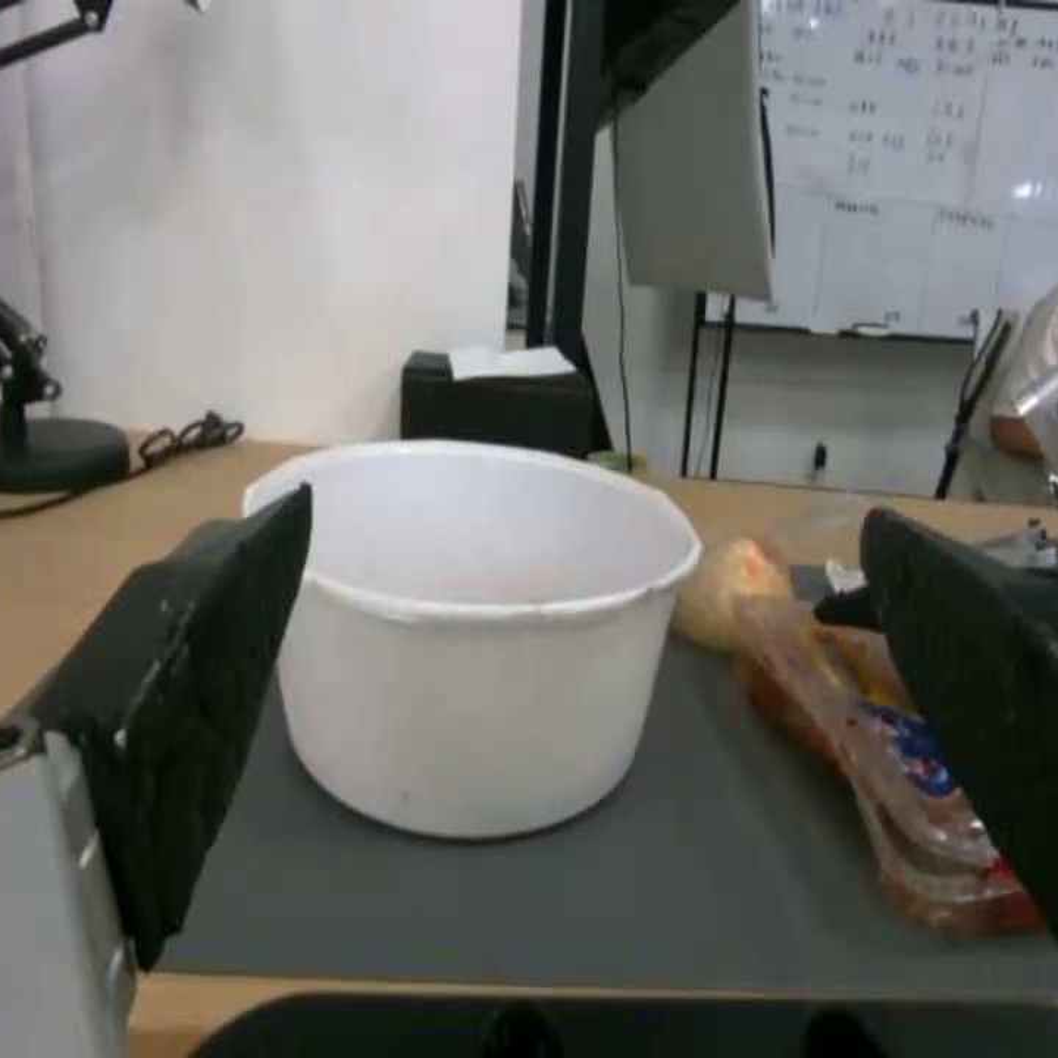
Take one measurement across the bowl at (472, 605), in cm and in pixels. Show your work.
Actual size ≈ 21.0 cm
Edges: (472, 444), (472, 838)
Apparent size = 838 - 444 = 394 px
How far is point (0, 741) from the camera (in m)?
0.072
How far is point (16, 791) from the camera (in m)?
0.067
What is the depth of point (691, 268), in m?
1.857
